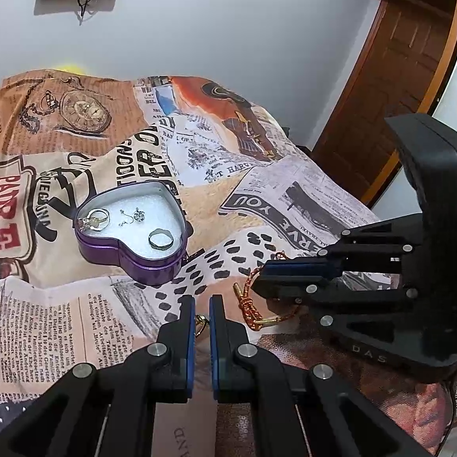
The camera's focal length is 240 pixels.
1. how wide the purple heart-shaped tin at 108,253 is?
98 mm
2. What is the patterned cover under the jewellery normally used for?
It is used to cover a bed.
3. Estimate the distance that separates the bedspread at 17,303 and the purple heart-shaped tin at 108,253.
88 mm
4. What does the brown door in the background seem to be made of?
Wood
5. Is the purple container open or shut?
Open
